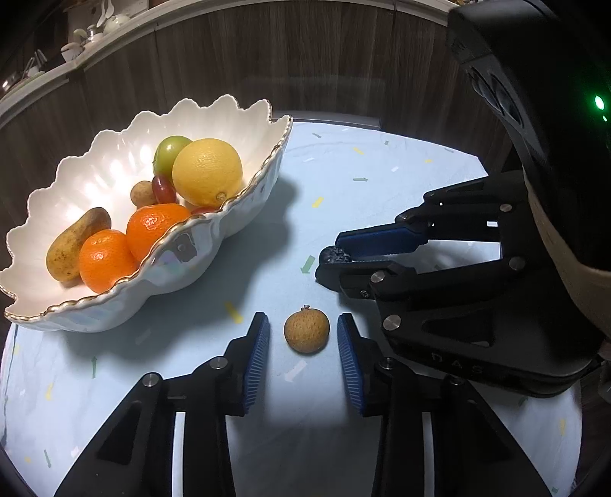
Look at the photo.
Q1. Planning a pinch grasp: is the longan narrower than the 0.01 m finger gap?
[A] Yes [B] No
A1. B

